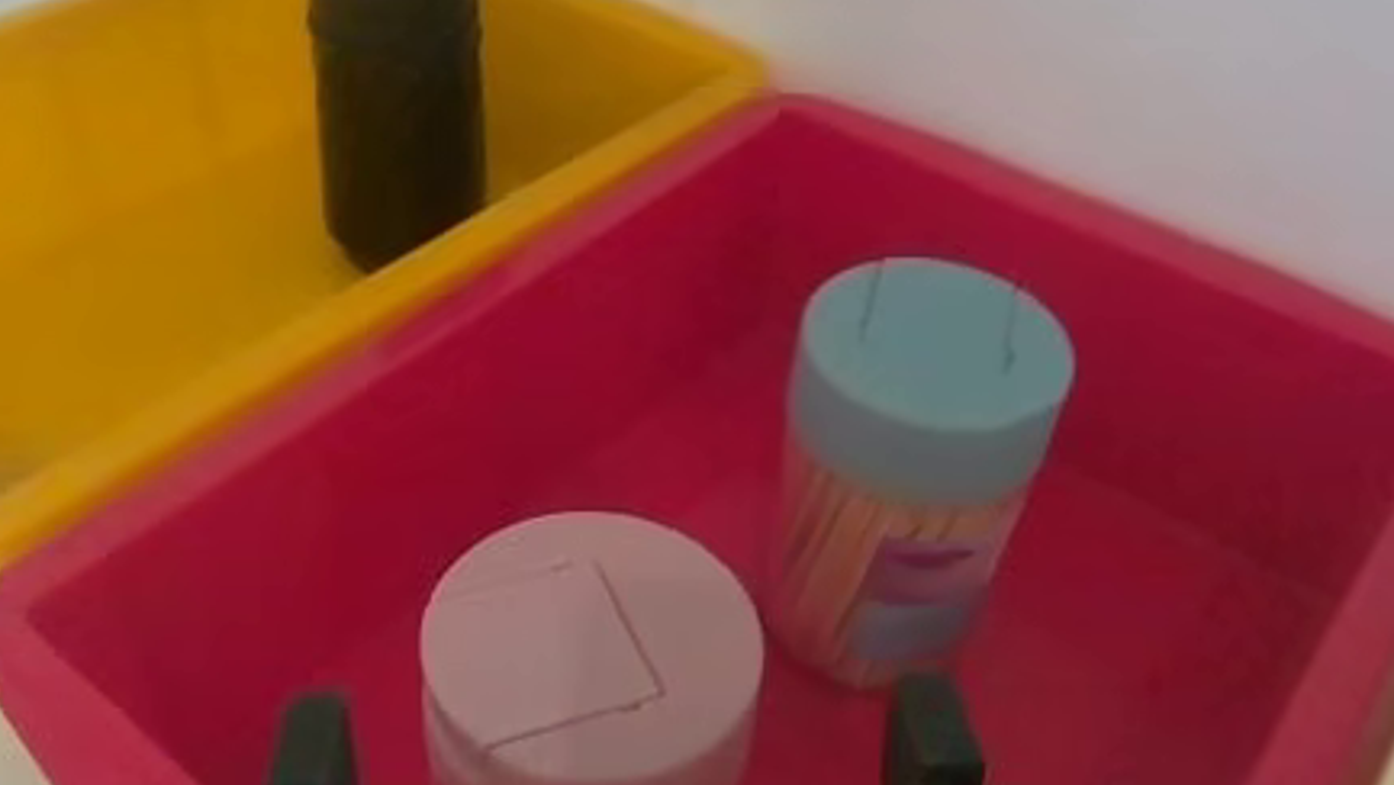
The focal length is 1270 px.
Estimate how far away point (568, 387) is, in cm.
29.3
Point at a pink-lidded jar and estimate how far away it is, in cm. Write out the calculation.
Position in the image: (587, 645)
Endpoints: (433, 756), (749, 741)
Apparent size = √((749 - 433)² + (756 - 741)²) = 316 px
Real size ≈ 4.4 cm
Distance from the camera = focal length · real size / apparent size = 1270 · 4.4 / 316 = 17.7 cm
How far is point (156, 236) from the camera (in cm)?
37.9
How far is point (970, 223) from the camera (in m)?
0.297
